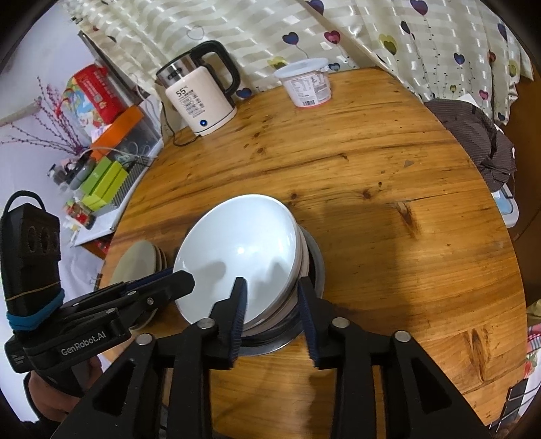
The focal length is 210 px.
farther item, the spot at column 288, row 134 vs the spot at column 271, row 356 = the spot at column 288, row 134
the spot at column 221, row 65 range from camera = 424 mm
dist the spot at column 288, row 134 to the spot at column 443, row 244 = 297 mm
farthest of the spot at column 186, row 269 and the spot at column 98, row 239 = the spot at column 98, row 239
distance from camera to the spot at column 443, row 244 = 147 mm
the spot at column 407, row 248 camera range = 164 mm
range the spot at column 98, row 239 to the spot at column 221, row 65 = 1097 mm
